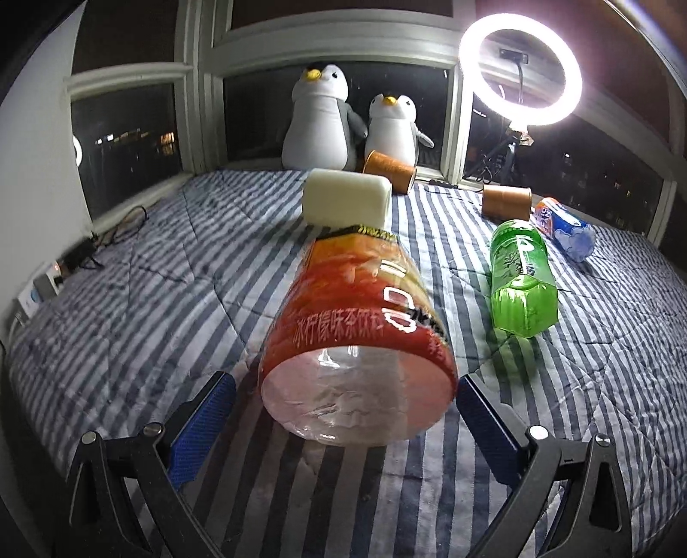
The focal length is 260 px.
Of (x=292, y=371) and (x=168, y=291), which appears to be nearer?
(x=292, y=371)

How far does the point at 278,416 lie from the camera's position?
105 millimetres

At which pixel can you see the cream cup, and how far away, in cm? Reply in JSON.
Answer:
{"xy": [347, 204], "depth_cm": 29.2}

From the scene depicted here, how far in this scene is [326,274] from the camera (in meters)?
0.111

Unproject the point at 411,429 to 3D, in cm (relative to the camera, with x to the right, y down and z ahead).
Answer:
(3.0, 5.9, 10.7)

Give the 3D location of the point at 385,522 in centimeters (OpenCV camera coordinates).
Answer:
(2.0, 10.9, 9.3)

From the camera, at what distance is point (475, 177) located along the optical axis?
57.1cm

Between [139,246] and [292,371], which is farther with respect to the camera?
[139,246]

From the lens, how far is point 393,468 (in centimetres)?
11.6

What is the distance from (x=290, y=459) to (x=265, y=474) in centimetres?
1.6

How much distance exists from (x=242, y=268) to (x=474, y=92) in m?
0.591

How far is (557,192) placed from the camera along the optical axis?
552mm

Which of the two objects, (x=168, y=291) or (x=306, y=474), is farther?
(x=168, y=291)

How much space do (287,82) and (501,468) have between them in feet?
2.719

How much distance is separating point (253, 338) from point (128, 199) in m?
0.633

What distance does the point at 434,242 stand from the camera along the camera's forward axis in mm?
309

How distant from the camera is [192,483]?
0.102 m

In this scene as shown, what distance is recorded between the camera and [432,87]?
0.481m

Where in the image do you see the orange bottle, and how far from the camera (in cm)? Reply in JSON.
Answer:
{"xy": [356, 326], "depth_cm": 8.4}

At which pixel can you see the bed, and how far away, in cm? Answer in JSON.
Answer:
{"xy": [150, 279], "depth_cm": 24.1}
